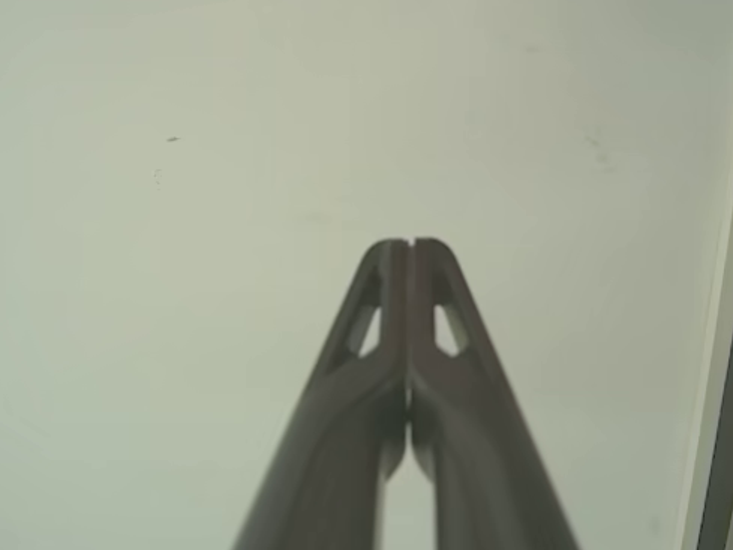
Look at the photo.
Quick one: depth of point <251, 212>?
68.2 centimeters
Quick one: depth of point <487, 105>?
63.4 centimeters
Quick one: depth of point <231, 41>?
61.0 centimeters
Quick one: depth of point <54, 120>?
63.9 centimeters
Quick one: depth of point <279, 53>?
61.5 centimeters
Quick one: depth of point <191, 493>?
83.4 centimeters
